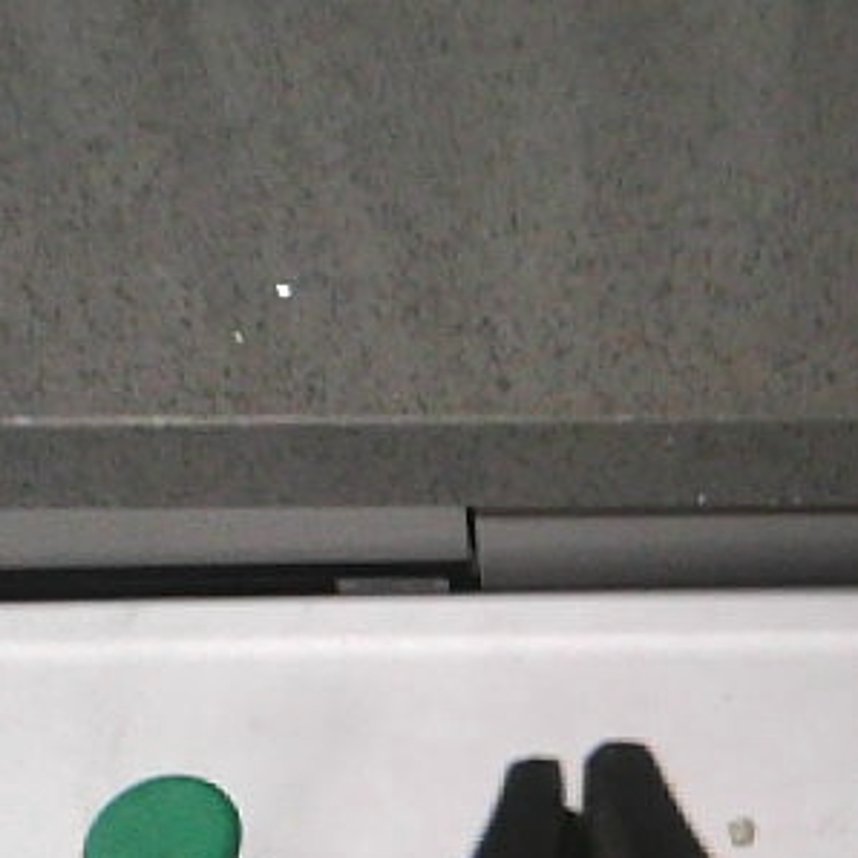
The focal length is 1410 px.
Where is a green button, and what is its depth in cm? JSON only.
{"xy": [162, 839], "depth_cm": 35.2}
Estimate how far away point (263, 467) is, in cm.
43.6
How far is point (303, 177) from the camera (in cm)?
51.1
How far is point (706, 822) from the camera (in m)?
0.44
